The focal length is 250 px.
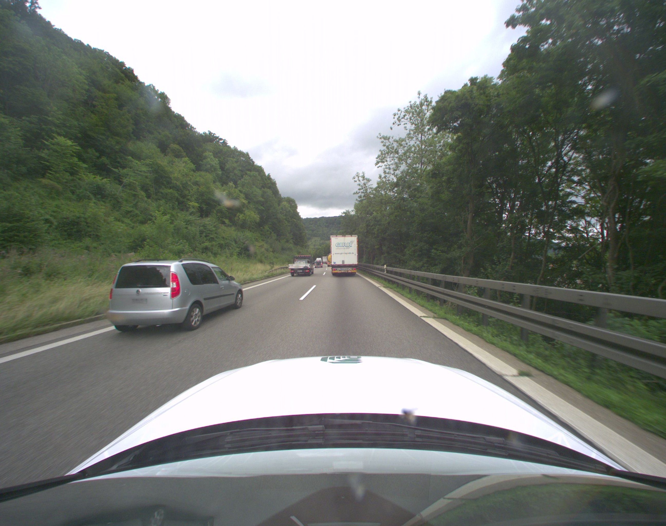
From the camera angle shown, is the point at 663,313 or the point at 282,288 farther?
the point at 282,288

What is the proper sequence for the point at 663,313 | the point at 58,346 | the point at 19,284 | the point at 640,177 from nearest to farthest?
1. the point at 663,313
2. the point at 58,346
3. the point at 640,177
4. the point at 19,284

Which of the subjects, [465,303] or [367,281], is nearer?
[465,303]

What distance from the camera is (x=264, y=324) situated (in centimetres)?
602

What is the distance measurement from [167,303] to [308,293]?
24.3ft

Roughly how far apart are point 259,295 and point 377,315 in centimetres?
642

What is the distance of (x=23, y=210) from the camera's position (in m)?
18.3

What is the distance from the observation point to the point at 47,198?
30555 mm

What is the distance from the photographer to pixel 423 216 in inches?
769

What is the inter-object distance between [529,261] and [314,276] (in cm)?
1690

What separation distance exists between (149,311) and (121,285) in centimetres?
60

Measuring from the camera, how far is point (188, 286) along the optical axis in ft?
18.4

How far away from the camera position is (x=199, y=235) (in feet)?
139

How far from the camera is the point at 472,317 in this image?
21.5ft

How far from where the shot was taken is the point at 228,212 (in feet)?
220

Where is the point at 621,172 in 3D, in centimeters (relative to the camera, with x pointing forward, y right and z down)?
(714, 813, -252)

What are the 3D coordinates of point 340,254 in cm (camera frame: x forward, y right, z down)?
(2288, 21, -60)

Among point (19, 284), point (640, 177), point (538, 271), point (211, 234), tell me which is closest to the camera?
point (640, 177)

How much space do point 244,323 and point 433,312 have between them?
207 inches

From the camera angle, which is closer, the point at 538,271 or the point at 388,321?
the point at 388,321

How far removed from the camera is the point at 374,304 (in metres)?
8.56

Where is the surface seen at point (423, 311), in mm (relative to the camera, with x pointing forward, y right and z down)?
(7581, 2604, 1513)

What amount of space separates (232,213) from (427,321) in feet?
228
